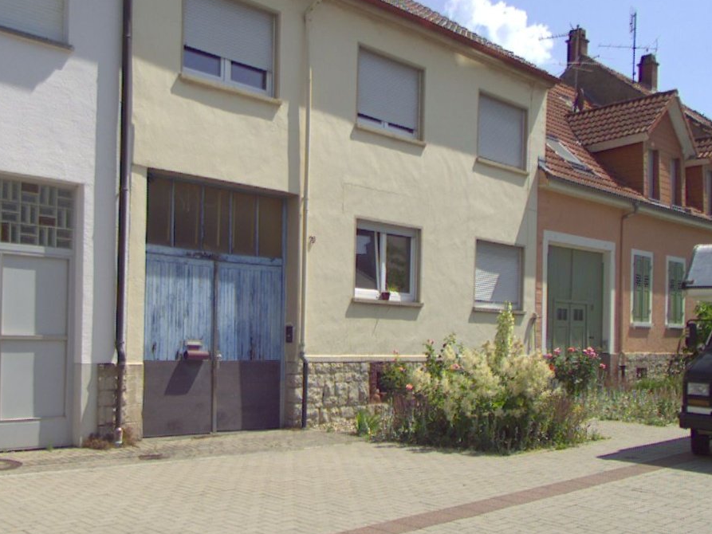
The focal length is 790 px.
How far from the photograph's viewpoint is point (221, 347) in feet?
38.0

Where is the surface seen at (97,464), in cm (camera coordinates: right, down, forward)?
(-279, 206, 818)

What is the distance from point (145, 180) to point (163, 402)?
9.74ft

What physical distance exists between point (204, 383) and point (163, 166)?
3049mm

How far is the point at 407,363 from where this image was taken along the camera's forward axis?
531 inches

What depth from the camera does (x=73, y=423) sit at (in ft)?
31.6

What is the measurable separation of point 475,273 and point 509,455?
6561 millimetres

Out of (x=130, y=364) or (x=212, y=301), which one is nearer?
(x=130, y=364)

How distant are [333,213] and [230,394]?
3.40m

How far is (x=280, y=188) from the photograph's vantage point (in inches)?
489

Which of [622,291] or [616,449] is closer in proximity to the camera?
[616,449]

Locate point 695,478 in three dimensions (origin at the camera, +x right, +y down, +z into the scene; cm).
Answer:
(350, 215, 883)

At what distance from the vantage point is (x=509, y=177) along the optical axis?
676 inches

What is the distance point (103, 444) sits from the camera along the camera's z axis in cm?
955

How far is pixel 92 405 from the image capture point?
31.8 ft

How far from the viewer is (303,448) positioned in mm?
10064

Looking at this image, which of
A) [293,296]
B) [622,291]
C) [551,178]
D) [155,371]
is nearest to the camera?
[155,371]

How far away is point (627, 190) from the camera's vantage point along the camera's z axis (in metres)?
20.2

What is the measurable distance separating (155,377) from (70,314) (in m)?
1.57

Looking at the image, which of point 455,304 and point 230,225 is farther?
point 455,304

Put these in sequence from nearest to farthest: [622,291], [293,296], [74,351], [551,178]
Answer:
1. [74,351]
2. [293,296]
3. [551,178]
4. [622,291]

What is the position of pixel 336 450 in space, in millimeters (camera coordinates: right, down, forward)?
(-236, 2221, 9906)

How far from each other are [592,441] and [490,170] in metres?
6.78
